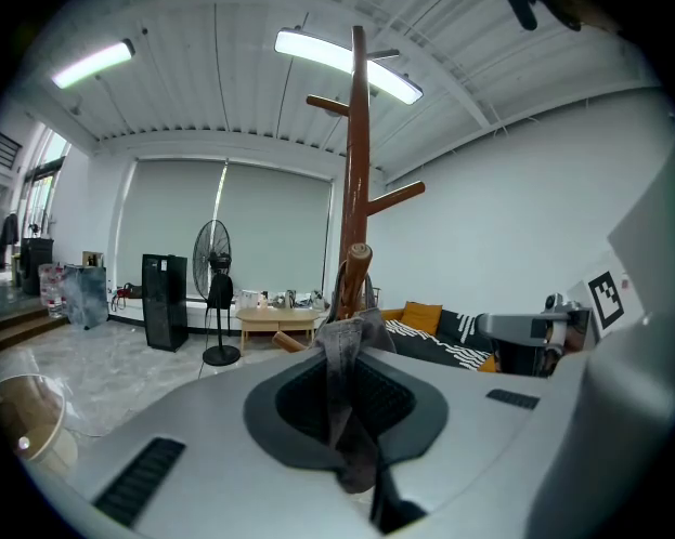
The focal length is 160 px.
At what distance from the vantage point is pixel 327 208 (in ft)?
8.87

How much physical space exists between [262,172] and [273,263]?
57.72 inches

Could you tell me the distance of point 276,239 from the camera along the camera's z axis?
239.4 centimetres

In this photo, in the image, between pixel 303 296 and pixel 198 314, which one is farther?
pixel 303 296

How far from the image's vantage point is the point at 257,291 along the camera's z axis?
229.5 cm

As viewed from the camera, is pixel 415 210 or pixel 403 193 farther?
pixel 415 210

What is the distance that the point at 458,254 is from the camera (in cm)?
168.6

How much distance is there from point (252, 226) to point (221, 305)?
120.5 cm

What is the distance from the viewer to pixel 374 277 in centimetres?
284.5

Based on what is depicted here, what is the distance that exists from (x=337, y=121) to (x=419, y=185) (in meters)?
2.31

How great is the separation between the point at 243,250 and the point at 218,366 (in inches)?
61.63

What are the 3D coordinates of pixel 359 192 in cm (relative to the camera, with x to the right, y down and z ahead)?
(2.8, -9.9, 19.6)

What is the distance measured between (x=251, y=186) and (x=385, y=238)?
2.42 m

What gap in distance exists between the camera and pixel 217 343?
1.65 metres

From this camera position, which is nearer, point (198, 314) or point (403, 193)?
point (403, 193)

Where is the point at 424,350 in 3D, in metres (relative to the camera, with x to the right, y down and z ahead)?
(0.803, 0.753, 1.326)

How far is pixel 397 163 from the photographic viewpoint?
2423 millimetres

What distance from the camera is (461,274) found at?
1648 millimetres

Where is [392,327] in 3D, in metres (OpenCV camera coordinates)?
(0.674, 0.711, 1.881)

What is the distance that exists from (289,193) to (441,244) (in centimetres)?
236.0

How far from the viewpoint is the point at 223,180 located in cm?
199.3
